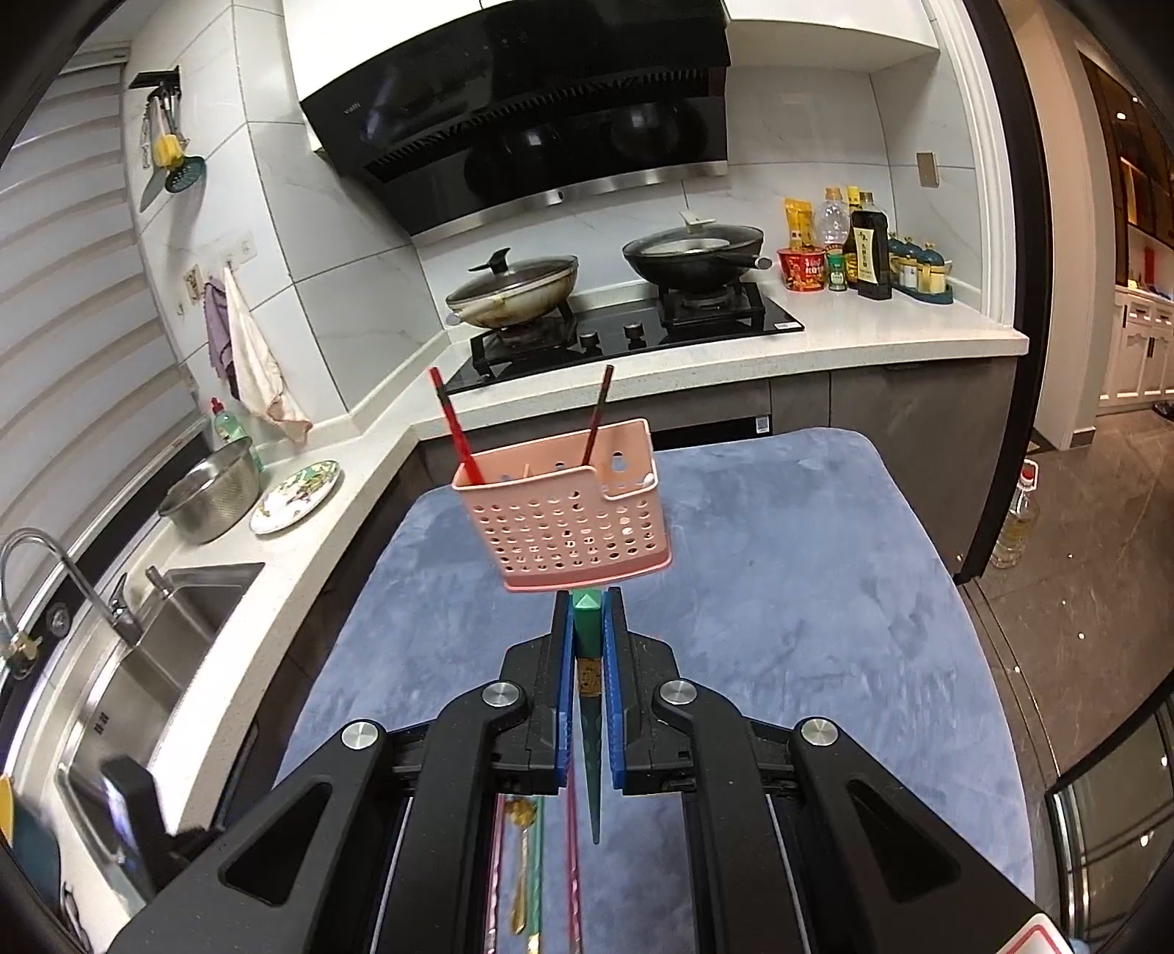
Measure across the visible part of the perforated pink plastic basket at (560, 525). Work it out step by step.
Real size ≈ 17.9 cm
Edges: (480, 531), (658, 494)
Size in pixels = √((658 - 480)² + (531 - 494)²) = 182 px
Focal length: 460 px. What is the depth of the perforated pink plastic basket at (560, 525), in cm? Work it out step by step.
Depth = focal length × real size / size in pixels = 460 × 17.9 / 182 = 45.2 cm
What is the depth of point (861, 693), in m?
0.295
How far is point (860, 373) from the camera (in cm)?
71.0
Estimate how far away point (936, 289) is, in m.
0.780
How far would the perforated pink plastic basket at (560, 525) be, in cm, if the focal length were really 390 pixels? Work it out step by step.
Depth = focal length × real size / size in pixels = 390 × 17.9 / 182 = 38.4 cm
